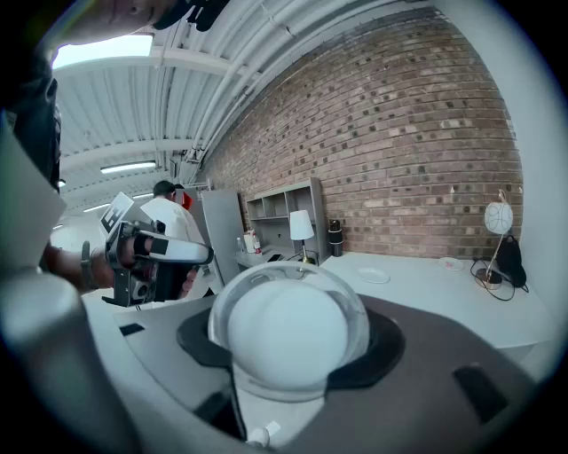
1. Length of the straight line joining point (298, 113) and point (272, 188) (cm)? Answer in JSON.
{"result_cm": 76.7}
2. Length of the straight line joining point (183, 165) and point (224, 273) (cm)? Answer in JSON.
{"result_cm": 308.3}
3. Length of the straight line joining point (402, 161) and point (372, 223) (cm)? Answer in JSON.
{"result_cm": 42.8}
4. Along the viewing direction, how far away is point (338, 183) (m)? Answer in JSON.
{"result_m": 0.906}
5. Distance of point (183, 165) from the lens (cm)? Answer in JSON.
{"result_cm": 279.6}
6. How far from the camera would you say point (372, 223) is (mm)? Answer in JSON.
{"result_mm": 802}
